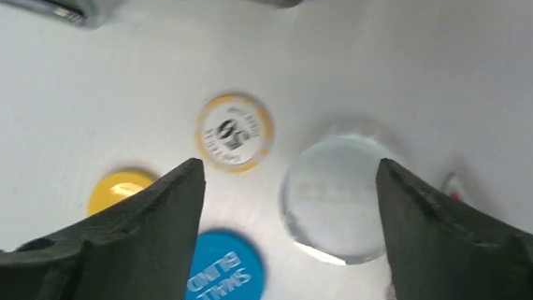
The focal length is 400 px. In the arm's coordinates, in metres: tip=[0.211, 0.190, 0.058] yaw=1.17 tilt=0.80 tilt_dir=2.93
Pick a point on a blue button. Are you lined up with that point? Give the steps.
Blue button: at (226, 269)
Spot straight below the gripper: (311, 142)
Gap right in the image: about -0.045 m
Gap up in the image: about -0.069 m
Image right, in the arm's axes = (cos(yaw), sin(yaw)) = (cos(1.17), sin(1.17)) = (0.390, 0.921)
Image up, in the arm's axes = (-sin(yaw), cos(yaw)) = (-0.921, 0.390)
Move = gap right * image right + gap up * image up = -0.045 * (0.390, 0.921) + (-0.069) * (-0.921, 0.390) = (0.046, -0.068) m
Goal = tip + move = (0.211, 0.190) + (0.046, -0.068) = (0.257, 0.122) m
Length of the move = sqrt(0.046^2 + (-0.068)^2) = 0.082 m
Lined up (within 0.02 m)? 0.082 >= 0.02, so no
